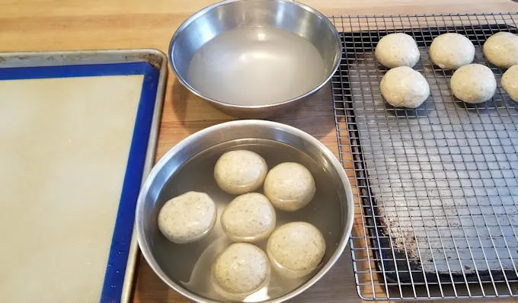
Query: I'm curious how wide the seeded dough ball seen at 295,249 is. Answer in metres. Tell me briefly.
Result: Somewhere near 0.068 m.
Query: How far should the jaws open to grab the dough ball seen at 240,271, in metres? Tell me briefly.
Result: The dough ball seen at 240,271: about 0.071 m.
Query: distance camera the dough ball seen at 240,271
Answer in metres. Tell me briefly.
Result: Roughly 0.589 m from the viewpoint.
